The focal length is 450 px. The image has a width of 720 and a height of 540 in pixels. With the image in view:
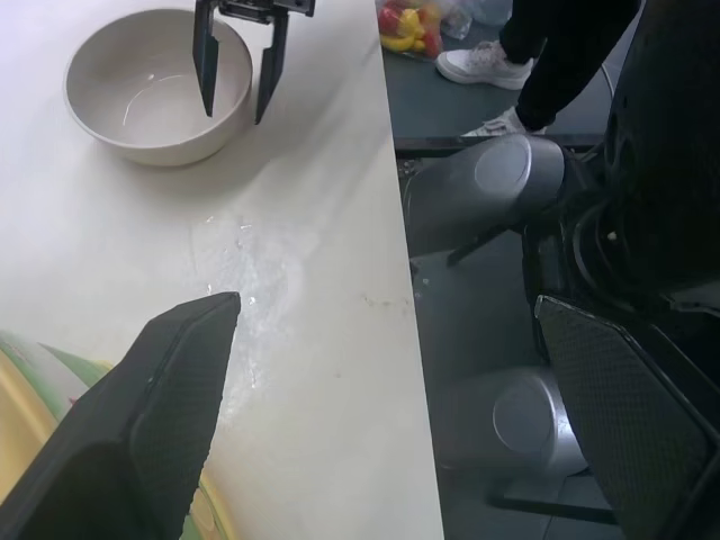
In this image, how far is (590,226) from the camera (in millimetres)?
354

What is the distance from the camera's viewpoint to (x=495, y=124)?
110.9 centimetres

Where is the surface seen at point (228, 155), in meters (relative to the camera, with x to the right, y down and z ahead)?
(-0.107, -0.096, 0.369)

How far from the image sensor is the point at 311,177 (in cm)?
36.7

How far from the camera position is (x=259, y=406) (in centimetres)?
30.8

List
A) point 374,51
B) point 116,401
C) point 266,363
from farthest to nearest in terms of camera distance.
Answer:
point 374,51 > point 266,363 > point 116,401

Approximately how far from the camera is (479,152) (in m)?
0.459

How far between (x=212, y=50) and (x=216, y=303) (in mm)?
283

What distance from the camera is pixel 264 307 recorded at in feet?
1.083

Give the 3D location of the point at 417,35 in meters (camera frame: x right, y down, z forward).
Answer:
(0.164, -0.654, 1.221)

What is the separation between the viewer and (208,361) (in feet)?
0.268

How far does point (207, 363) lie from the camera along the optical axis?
0.266 feet

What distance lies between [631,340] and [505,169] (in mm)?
392

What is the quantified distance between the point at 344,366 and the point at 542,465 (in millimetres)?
196

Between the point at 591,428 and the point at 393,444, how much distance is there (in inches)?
9.43

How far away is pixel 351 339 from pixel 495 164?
0.786ft

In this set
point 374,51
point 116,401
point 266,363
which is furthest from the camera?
point 374,51

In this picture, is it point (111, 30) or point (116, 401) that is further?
point (111, 30)

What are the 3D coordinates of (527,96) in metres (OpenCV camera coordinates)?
(0.384, -0.401, 1.008)

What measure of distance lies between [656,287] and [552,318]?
26.7cm

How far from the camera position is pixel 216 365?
0.087 metres

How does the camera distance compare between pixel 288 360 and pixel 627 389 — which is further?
pixel 288 360
